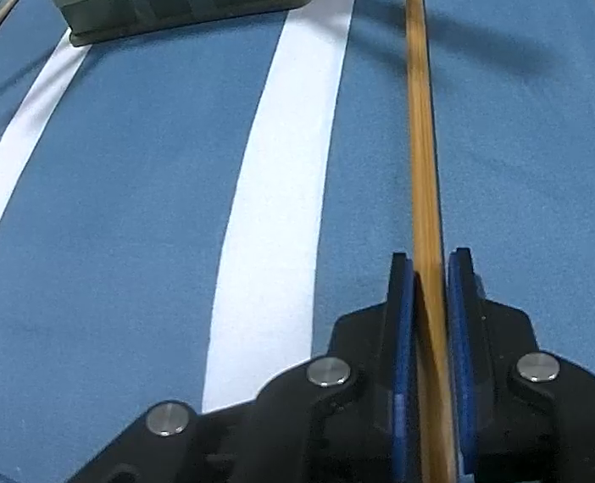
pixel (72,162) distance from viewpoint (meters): 0.19
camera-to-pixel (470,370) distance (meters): 0.08
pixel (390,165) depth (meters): 0.16
